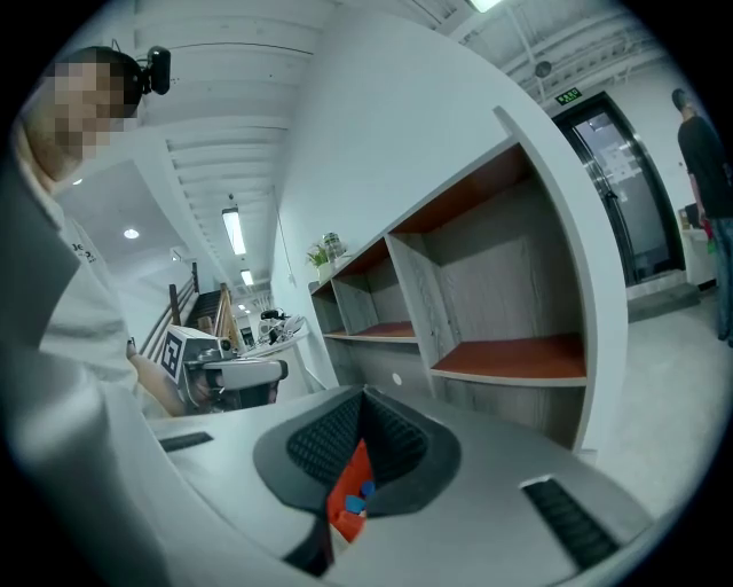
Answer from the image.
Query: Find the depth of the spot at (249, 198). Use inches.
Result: about 72.8 inches
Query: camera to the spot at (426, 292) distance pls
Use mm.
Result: about 329 millimeters
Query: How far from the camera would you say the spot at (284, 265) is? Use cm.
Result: about 190.6 centimeters
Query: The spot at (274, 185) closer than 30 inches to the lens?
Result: no
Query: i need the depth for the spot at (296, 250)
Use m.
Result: about 1.367 meters
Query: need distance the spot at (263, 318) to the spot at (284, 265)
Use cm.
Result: about 73.7 centimeters
